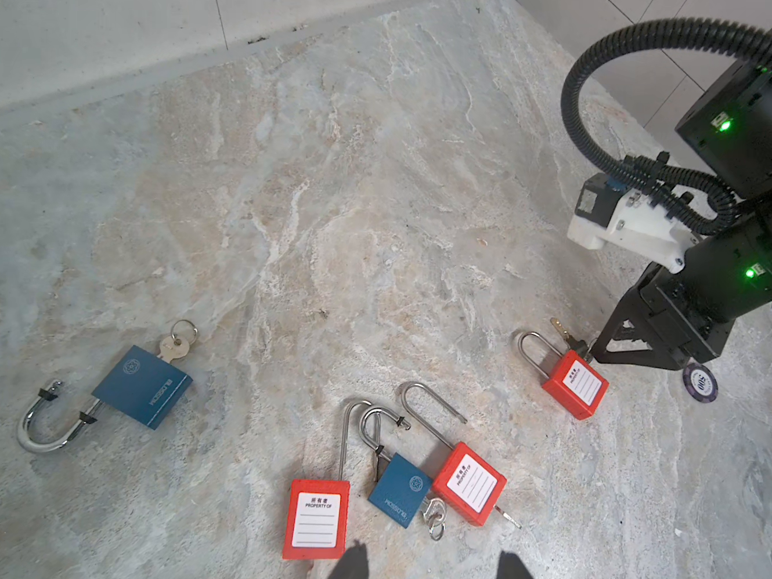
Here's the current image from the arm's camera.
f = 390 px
Prompt: Looking at the image, how far left or right of the fingertips is the back blue padlock at pixel 145,384?
Response: Left by 18.9 cm

Prompt: Give the straight-line distance between the red padlock at pixel 574,384 and the tool tip.
Response: 28.1 cm

Prompt: Give the along-axis distance from the fingertip plane to the back blue padlock at pixel 145,384.
Response: 16.5 cm

